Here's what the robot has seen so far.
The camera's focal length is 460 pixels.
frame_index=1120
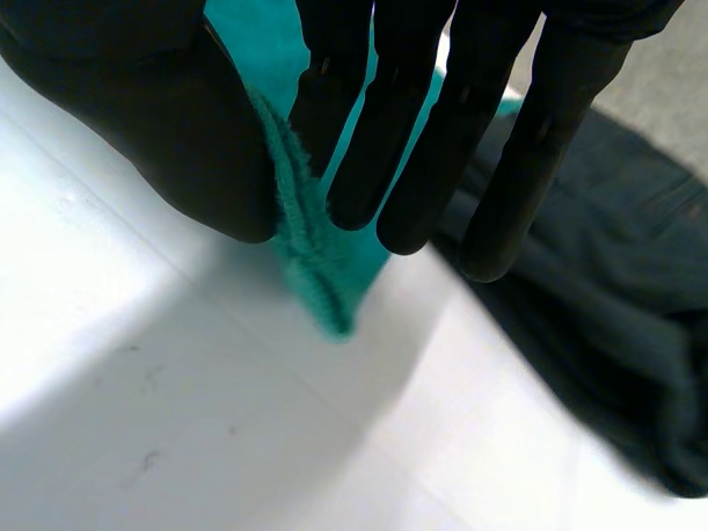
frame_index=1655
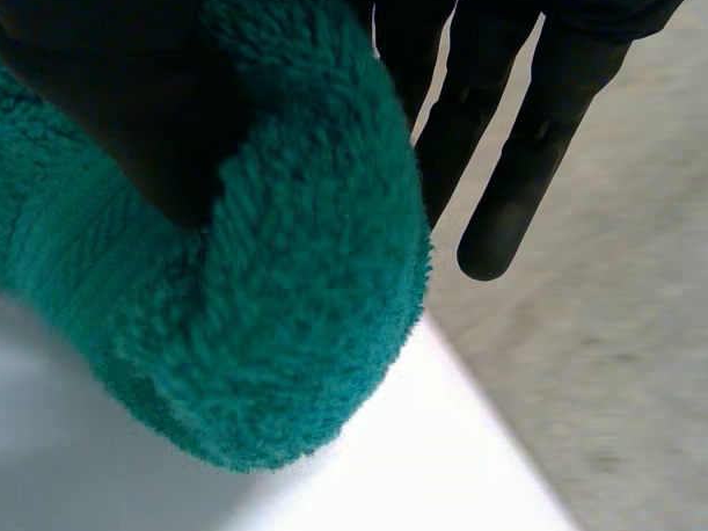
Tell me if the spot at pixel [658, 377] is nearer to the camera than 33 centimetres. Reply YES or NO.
NO
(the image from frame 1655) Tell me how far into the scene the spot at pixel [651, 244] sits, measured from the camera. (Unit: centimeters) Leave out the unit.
55
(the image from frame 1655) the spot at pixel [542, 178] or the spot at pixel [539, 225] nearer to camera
spot at pixel [542, 178]
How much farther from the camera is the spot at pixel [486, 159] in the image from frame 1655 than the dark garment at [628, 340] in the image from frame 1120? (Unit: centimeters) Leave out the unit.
49
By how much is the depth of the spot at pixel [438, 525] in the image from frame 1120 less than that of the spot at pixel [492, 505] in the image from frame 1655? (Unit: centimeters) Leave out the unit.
21
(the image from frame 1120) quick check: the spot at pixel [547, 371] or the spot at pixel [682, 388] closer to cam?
spot at pixel [682, 388]
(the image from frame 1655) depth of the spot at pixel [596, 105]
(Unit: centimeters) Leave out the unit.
62
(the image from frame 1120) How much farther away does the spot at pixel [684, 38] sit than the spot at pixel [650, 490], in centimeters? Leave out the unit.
27
